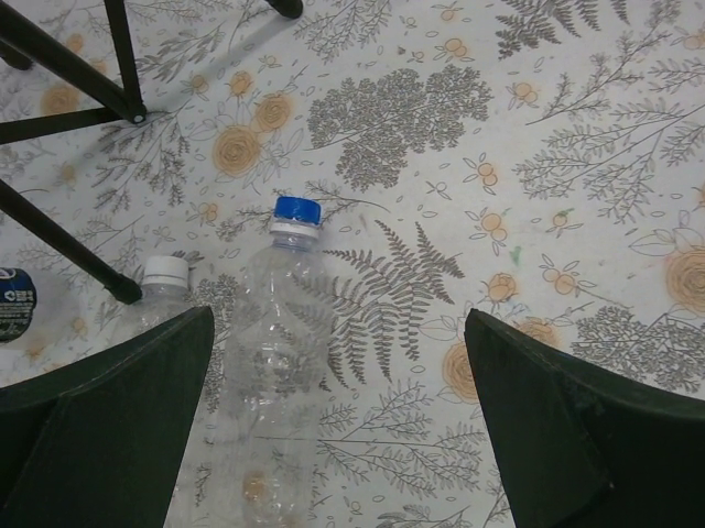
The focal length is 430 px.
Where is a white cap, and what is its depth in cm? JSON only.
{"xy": [162, 270], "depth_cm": 30.6}
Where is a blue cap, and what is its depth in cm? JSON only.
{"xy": [292, 208], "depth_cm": 27.4}
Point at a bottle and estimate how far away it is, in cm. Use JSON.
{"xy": [272, 398], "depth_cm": 30.6}
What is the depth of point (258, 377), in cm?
30.9
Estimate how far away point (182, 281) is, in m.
0.313
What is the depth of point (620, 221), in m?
0.272
